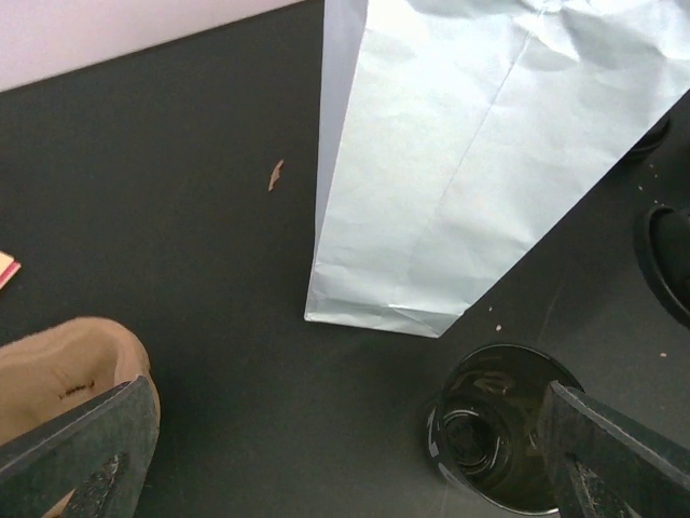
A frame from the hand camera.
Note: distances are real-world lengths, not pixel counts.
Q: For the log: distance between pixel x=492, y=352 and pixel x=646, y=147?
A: 33.9 centimetres or so.
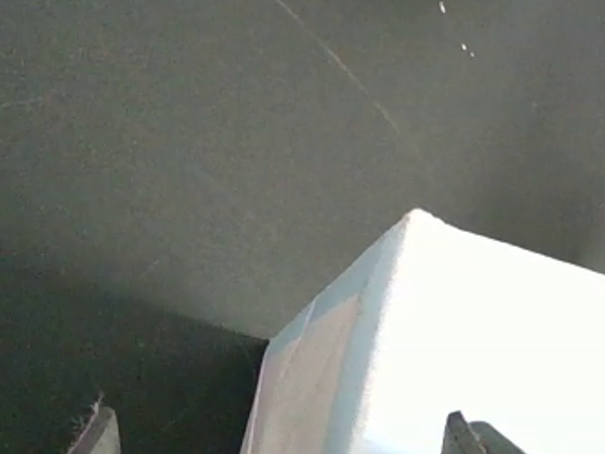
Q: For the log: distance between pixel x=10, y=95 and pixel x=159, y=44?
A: 4.7 centimetres or so.
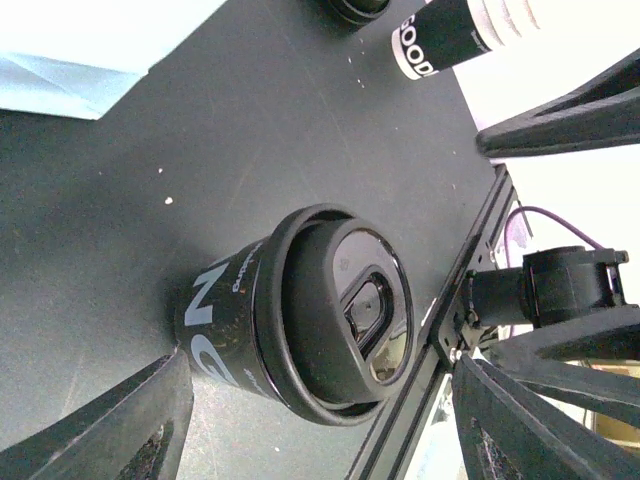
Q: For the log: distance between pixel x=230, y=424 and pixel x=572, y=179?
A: 64.4 centimetres or so.
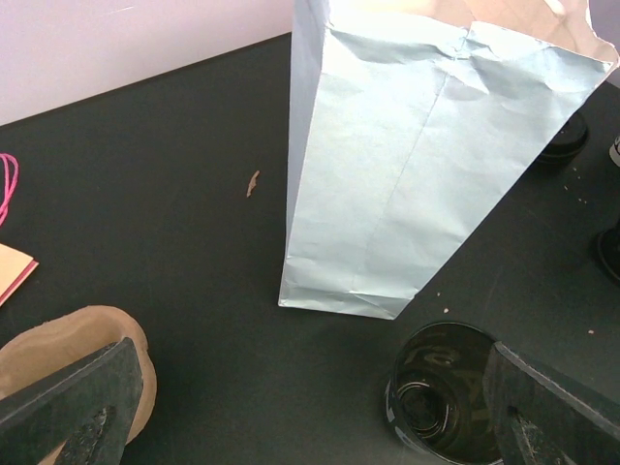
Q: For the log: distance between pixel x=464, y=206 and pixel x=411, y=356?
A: 13.1 centimetres or so.
